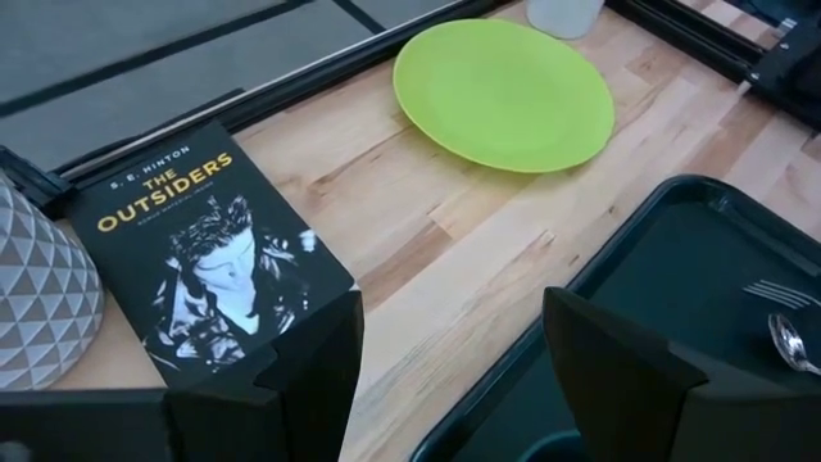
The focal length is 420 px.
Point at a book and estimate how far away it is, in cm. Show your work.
Pixel: (221, 270)
Edges: (119, 303), (283, 198)
Span in the image = sqrt((283 - 119)^2 + (303 - 198)^2) = 195 px
Physical span: about 14.4 cm
Depth = focal length * physical span / span in the image = 420 * 14.4 / 195 = 31.0 cm
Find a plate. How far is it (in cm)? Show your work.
Pixel: (506, 96)
Edges: (396, 59), (611, 131)
Span in the image = sqrt((611 - 396)^2 + (131 - 59)^2) = 227 px
Physical span: about 25.4 cm
Depth = focal length * physical span / span in the image = 420 * 25.4 / 227 = 47.0 cm
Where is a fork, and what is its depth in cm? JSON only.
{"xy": [765, 289], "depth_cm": 38.9}
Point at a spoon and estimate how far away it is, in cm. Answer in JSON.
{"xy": [788, 340], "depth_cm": 34.5}
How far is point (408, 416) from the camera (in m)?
0.296
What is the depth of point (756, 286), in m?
0.389
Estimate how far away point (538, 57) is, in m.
0.526
